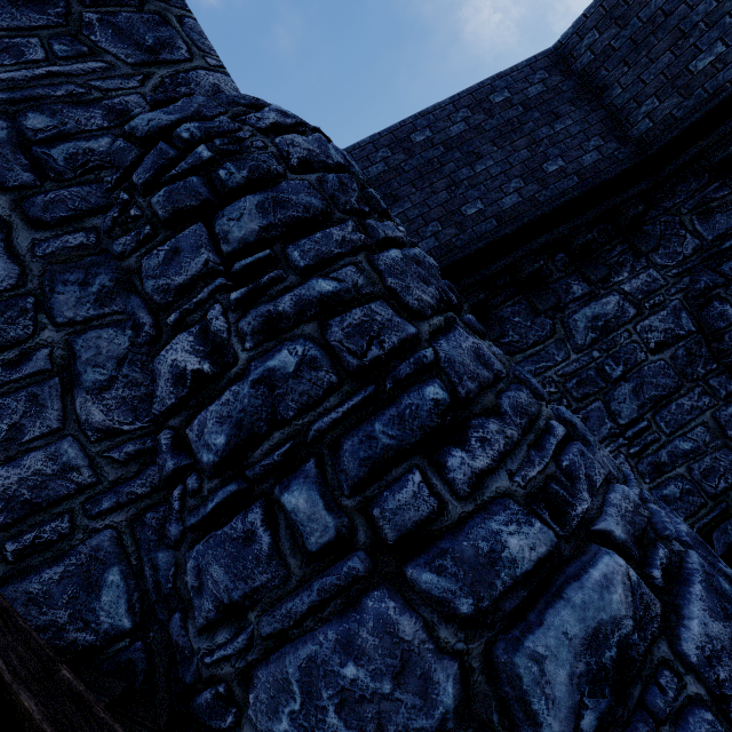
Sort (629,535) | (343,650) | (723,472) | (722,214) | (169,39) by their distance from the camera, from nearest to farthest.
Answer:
(343,650) → (629,535) → (169,39) → (723,472) → (722,214)

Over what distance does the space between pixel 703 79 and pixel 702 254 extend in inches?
97.6

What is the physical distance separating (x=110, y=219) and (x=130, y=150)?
0.64 metres

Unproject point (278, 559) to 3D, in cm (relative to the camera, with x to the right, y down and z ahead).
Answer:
(-45, 100, 188)

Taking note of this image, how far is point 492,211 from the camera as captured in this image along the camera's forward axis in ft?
18.4

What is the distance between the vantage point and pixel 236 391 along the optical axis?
85.4 inches

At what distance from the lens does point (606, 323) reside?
18.9 feet

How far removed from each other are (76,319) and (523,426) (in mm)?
3067

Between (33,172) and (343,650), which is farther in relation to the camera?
(33,172)

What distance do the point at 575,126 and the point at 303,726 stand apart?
309 inches

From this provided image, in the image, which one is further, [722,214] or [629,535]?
[722,214]

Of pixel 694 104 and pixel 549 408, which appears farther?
pixel 694 104

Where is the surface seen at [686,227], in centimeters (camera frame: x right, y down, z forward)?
(525, -227, 599)

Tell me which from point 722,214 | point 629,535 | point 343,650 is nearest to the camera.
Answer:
point 343,650

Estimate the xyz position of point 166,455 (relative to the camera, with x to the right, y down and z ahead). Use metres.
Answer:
(-1.24, 0.56, 2.27)

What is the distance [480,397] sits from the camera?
7.63 feet

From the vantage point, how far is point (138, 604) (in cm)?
207

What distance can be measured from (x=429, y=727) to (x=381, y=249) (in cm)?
280

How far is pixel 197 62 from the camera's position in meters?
3.49

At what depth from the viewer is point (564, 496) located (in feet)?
7.00

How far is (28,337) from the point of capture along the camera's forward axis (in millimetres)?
2379

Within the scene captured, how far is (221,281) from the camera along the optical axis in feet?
7.99

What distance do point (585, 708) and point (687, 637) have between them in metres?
0.71
